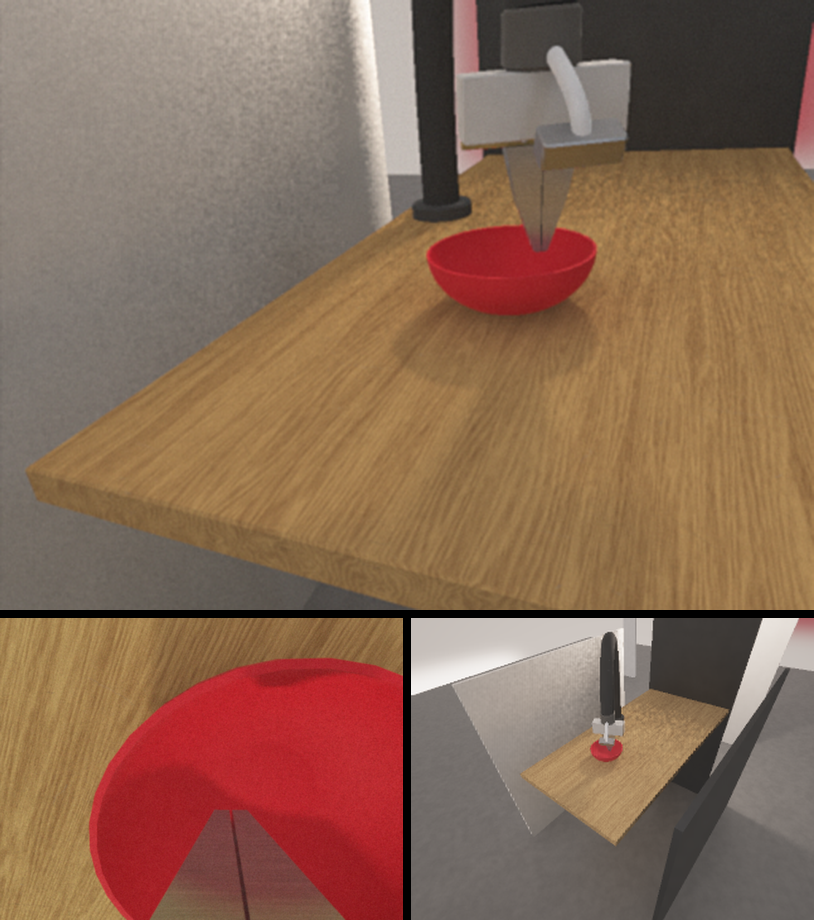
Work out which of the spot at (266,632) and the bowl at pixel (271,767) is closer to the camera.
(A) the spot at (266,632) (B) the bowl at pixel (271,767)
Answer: A
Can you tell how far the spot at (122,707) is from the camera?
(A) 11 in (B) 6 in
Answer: B
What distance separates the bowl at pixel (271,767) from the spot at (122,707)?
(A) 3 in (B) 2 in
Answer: A
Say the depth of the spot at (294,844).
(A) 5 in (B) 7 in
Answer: B
